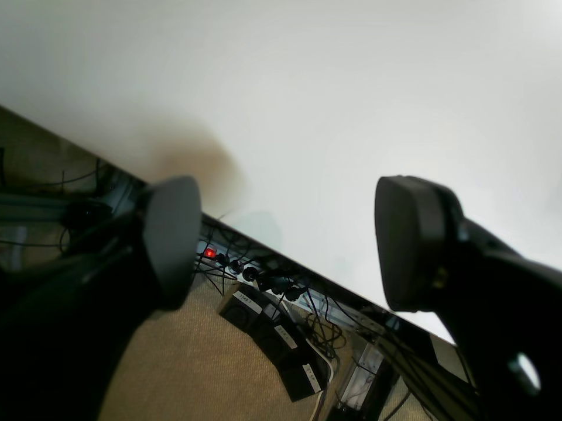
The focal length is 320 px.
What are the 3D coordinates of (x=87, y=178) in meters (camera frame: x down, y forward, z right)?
(-0.080, 0.811, -0.481)

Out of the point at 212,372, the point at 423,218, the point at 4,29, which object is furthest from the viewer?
the point at 212,372

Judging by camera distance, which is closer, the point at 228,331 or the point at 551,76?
the point at 551,76

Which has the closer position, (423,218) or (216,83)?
(423,218)

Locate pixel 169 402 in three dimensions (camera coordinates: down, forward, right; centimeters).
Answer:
(51.9, 86.0, -30.0)

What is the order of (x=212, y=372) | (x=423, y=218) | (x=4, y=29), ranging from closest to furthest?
1. (x=423, y=218)
2. (x=4, y=29)
3. (x=212, y=372)

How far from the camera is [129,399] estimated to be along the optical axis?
2.818 feet

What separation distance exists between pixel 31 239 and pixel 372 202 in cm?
92.3

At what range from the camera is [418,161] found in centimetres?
18.7

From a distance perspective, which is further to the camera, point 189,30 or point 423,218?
point 189,30

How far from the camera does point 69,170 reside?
81.4 cm

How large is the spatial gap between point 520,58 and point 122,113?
239 millimetres

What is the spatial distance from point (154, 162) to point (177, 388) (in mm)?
882

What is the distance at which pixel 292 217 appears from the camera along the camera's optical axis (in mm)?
178

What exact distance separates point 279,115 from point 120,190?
735mm

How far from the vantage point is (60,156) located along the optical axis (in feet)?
2.686

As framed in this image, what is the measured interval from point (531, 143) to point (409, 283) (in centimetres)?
17.6

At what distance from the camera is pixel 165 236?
0.084 meters

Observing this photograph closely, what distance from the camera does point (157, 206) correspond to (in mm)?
81

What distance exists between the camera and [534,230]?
18.9cm

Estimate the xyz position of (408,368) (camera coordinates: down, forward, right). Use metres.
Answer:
(0.305, 0.601, 0.248)

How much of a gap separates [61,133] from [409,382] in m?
0.667

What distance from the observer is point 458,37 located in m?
0.191
